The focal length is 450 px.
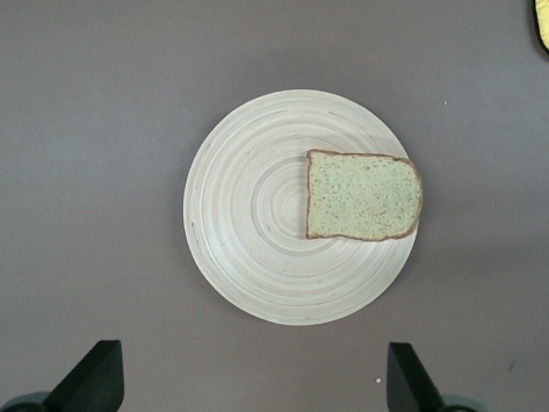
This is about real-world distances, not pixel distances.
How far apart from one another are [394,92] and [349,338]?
344 millimetres

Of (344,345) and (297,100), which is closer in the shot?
(297,100)

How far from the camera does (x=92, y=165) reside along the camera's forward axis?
2.021 feet

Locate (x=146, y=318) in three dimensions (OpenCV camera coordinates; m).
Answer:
(-0.178, 0.157, 0.633)

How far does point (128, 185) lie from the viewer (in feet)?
2.03

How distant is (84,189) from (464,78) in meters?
0.54

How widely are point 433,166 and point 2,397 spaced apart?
68.7 cm

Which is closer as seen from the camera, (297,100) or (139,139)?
(297,100)

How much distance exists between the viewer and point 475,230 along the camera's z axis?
612 millimetres

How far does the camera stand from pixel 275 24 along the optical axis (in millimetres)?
595

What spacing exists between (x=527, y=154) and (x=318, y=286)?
1.100ft

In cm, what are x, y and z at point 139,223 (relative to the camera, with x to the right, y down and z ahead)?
(-18.5, 2.4, 62.3)

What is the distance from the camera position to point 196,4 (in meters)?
0.59

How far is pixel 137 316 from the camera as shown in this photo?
633 millimetres

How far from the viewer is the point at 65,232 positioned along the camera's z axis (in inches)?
24.58

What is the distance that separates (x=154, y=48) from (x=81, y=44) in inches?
3.88

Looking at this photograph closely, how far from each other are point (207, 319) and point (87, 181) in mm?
251

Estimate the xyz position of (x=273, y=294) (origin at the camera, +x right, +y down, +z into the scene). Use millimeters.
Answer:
(-1, 117, 603)

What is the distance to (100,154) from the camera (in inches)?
24.20

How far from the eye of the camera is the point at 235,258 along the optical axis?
1.973 feet

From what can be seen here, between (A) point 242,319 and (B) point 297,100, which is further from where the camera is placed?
(A) point 242,319
